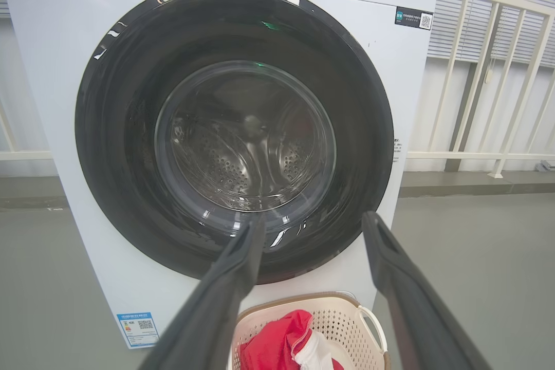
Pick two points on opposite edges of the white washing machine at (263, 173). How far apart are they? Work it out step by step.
Physical size: about 57.8 cm
Opposite edges: (59, 173), (402, 173)
Apparent size = 402 - 59 = 343 px
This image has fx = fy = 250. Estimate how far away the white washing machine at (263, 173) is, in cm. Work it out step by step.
Distance = focal length * physical size / apparent size = 250 * 57.8 / 343 = 42.1 cm
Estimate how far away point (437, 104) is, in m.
1.470
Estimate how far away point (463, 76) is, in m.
1.445
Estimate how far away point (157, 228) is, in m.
0.402
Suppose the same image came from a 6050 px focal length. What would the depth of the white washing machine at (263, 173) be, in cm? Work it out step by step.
Distance = focal length * physical size / apparent size = 6050 * 57.8 / 343 = 1019.5 cm
